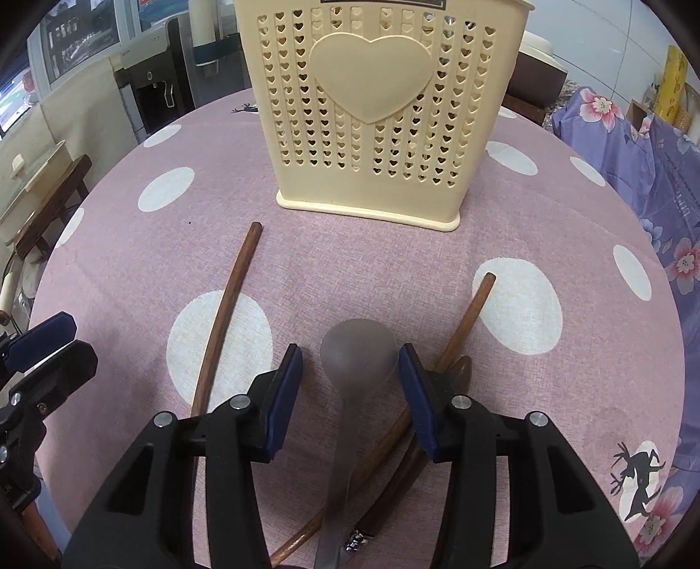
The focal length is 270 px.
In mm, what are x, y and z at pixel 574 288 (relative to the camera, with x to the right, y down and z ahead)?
(167, 3, 150)

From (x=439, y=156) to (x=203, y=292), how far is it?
0.160 m

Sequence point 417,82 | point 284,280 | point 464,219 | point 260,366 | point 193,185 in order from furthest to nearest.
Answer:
1. point 193,185
2. point 464,219
3. point 284,280
4. point 260,366
5. point 417,82

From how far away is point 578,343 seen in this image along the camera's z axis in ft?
0.418

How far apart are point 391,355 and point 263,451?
79 mm

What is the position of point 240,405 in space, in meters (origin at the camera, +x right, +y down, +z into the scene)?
(-0.035, 0.038, 0.075)

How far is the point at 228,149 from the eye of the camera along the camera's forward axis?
24.7cm

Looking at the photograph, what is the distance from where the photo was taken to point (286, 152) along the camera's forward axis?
152 mm

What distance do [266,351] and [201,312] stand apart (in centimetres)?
5.0

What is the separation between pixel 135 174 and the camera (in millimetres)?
242

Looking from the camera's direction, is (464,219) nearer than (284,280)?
No

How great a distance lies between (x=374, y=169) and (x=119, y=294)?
0.203 meters

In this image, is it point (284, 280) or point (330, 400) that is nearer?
point (330, 400)

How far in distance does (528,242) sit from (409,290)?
111 millimetres

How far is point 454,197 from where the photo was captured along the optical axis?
0.154m

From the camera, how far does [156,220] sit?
189 mm

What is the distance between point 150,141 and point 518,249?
0.504 m

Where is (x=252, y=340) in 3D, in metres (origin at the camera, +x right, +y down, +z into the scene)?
(-0.052, 0.029, 0.134)

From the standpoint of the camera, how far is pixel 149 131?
69.6 centimetres

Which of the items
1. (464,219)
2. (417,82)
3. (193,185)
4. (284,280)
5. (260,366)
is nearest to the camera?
(417,82)

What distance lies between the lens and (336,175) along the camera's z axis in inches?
6.28

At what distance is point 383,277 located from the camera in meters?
0.155

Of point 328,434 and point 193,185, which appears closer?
point 328,434
